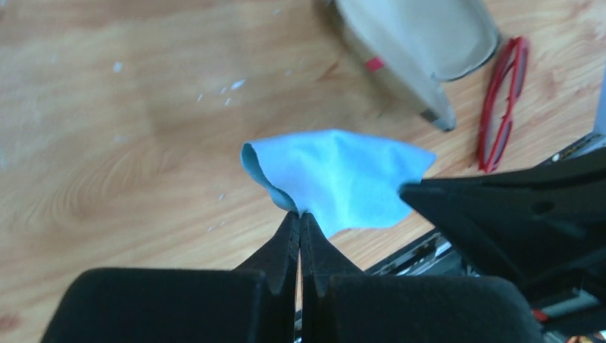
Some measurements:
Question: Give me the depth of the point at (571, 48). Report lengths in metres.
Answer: 0.432m

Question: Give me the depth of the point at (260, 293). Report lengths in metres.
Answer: 0.035m

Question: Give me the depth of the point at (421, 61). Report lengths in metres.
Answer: 0.288m

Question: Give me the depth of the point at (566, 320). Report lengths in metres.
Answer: 0.148m

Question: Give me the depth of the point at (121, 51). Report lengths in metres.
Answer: 0.179m

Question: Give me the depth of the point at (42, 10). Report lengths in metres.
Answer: 0.158m

